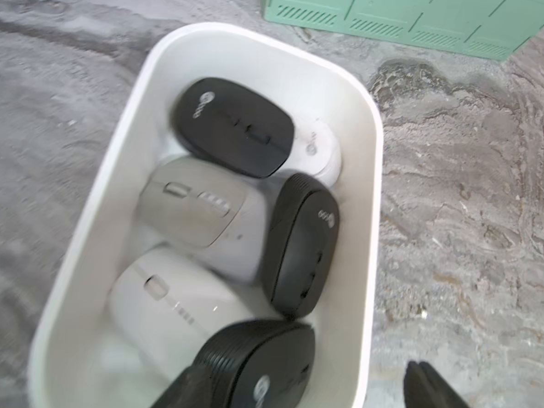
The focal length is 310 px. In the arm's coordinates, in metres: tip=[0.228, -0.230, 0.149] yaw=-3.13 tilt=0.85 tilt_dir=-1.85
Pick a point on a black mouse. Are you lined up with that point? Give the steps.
Black mouse: at (269, 375)
Going straight down, the gripper lands at: (262, 349)
Error right in the image: about 0.006 m
Error up in the image: about -0.013 m
Image right, in the arm's axes = (cos(yaw), sin(yaw)) = (cos(-3.13), sin(-3.13)) = (-1.000, -0.012)
Image up, in the arm's axes = (-sin(yaw), cos(yaw)) = (0.012, -1.000)
Move = error right * image right + error up * image up = 0.006 * (-1.000, -0.012) + (-0.013) * (0.012, -1.000) = (-0.006, 0.013) m
New position = tip + move = (0.228, -0.230) + (-0.006, 0.013) = (0.222, -0.217) m
Distance to move = sqrt((-0.006)^2 + 0.013^2) = 0.014 m
Lined up (within 0.02 m)? 0.014 < 0.02, so yes
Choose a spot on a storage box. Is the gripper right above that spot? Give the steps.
Storage box: at (372, 203)
Going straight down, the gripper lands at: (262, 349)
Error right in the image: about 0.070 m
Error up in the image: about 0.081 m
Image right, in the arm's axes = (cos(yaw), sin(yaw)) = (cos(-3.13), sin(-3.13)) = (-1.000, -0.012)
Image up, in the arm's axes = (-sin(yaw), cos(yaw)) = (0.012, -1.000)
Move = error right * image right + error up * image up = 0.070 * (-1.000, -0.012) + 0.081 * (0.012, -1.000) = (-0.069, -0.082) m
New position = tip + move = (0.228, -0.230) + (-0.069, -0.082) = (0.159, -0.312) m
Distance to move = sqrt((-0.069)^2 + (-0.082)^2) = 0.107 m
Lined up (within 0.02 m)? 0.107 >= 0.02, so no
